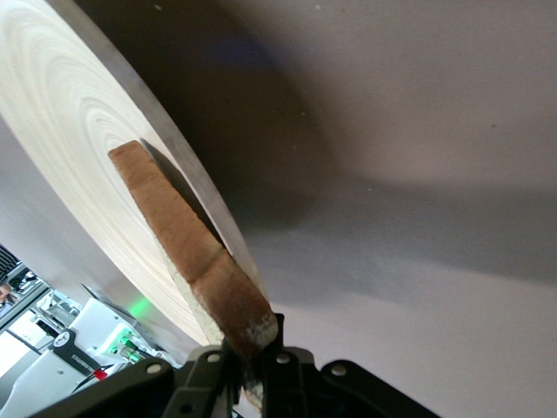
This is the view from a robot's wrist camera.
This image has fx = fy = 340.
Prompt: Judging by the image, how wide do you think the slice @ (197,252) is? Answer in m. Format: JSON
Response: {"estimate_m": 0.018}

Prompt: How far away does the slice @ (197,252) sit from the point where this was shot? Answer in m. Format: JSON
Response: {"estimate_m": 0.126}

